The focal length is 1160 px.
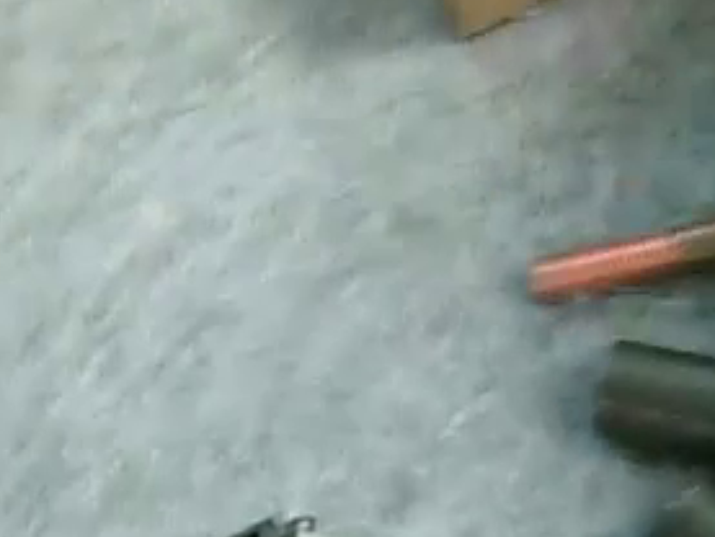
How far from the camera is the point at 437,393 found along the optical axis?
0.225 metres

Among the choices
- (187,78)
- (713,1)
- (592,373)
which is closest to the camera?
(592,373)

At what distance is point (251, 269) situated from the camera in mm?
256

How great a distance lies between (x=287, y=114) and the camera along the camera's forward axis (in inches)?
10.75

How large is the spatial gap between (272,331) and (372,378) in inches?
1.05

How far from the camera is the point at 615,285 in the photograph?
0.721 feet

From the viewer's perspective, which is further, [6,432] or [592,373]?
[6,432]

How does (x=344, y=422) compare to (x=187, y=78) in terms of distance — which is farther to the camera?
(x=187, y=78)

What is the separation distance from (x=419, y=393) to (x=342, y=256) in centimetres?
3.8

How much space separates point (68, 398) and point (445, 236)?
0.300ft

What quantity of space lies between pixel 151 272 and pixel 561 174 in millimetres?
95

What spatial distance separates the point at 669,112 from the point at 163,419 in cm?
12.2

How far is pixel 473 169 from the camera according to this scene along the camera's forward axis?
0.810 feet

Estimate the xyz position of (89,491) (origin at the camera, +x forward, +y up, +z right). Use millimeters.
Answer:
(245, -47, -57)

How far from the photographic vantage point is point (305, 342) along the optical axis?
0.242 metres

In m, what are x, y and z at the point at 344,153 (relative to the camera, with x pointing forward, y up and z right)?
(0.261, 0.025, -0.003)

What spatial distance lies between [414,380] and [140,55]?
0.123m

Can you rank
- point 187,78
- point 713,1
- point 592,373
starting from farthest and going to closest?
1. point 187,78
2. point 713,1
3. point 592,373

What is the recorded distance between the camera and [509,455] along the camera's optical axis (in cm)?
21.4

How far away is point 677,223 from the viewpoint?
224mm

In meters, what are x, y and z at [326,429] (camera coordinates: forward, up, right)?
(0.231, -0.032, -0.006)

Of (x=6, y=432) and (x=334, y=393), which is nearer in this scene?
(x=334, y=393)

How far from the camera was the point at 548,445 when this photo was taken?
212 mm
